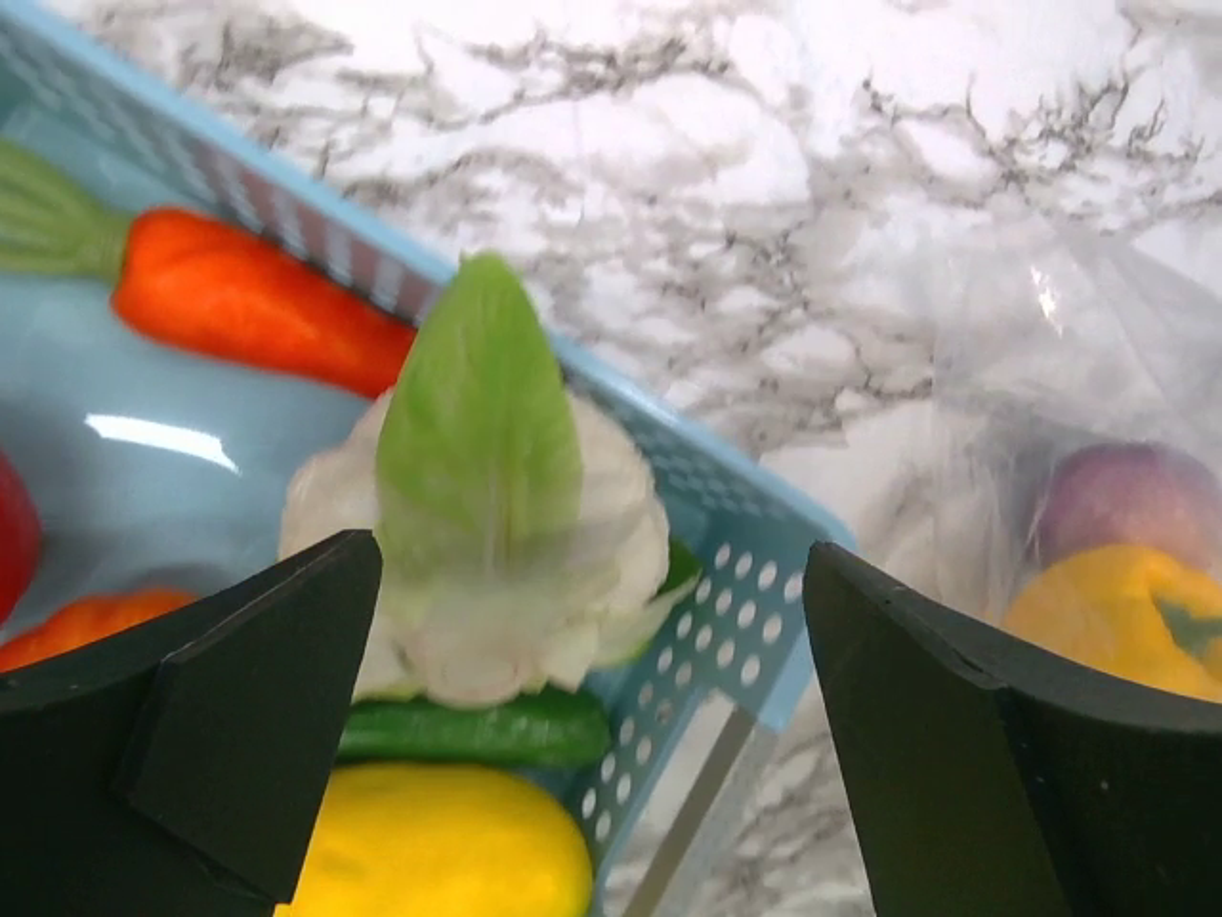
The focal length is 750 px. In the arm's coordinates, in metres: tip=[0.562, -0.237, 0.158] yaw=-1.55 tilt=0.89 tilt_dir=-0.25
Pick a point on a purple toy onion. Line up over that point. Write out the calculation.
Purple toy onion: at (1148, 495)
Spot straight below the gripper: (542, 539)
Offset right in the picture ≈ 0.255 m
Offset up in the picture ≈ 0.003 m
Picture right, in the arm's axes = (cos(yaw), sin(yaw)) = (cos(-1.55), sin(-1.55)) = (0.021, -1.000)
Picture up, in the arm's axes = (-sin(yaw), cos(yaw)) = (1.000, 0.021)
Move = offset right × picture right + offset up × picture up = 0.255 × (0.021, -1.000) + 0.003 × (1.000, 0.021) = (0.008, -0.255) m
Goal = tip + move = (0.562, -0.237) + (0.008, -0.255) = (0.570, -0.492) m
Length of the move = √(0.008² + (-0.255)²) = 0.255 m
Lined up before moving (within 0.02 m)? 0.255 ≥ 0.02, so no
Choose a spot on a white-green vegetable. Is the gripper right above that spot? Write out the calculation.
White-green vegetable: at (510, 507)
Spot straight below the gripper: (542, 539)
Offset right in the picture ≈ -0.008 m
Offset up in the picture ≈ 0.009 m
Picture right, in the arm's axes = (cos(yaw), sin(yaw)) = (cos(-1.55), sin(-1.55)) = (0.021, -1.000)
Picture up, in the arm's axes = (-sin(yaw), cos(yaw)) = (1.000, 0.021)
Move = offset right × picture right + offset up × picture up = -0.008 × (0.021, -1.000) + 0.009 × (1.000, 0.021) = (0.009, 0.008) m
Goal = tip + move = (0.562, -0.237) + (0.009, 0.008) = (0.571, -0.229) m
Length of the move = √(0.009² + 0.008²) = 0.012 m
Lined up (within 0.02 m)? 0.012 < 0.02, so yes
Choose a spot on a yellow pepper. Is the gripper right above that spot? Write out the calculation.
Yellow pepper: at (1121, 610)
Spot straight below the gripper: (542, 539)
Offset right in the picture ≈ 0.218 m
Offset up in the picture ≈ -0.038 m
Picture right, in the arm's axes = (cos(yaw), sin(yaw)) = (cos(-1.55), sin(-1.55)) = (0.021, -1.000)
Picture up, in the arm's axes = (-sin(yaw), cos(yaw)) = (1.000, 0.021)
Move = offset right × picture right + offset up × picture up = 0.218 × (0.021, -1.000) + (-0.038) × (1.000, 0.021) = (-0.033, -0.219) m
Goal = tip + move = (0.562, -0.237) + (-0.033, -0.219) = (0.529, -0.456) m
Length of the move = √((-0.033)² + (-0.219)²) = 0.221 m
Lined up (within 0.02 m)? 0.221 ≥ 0.02, so no
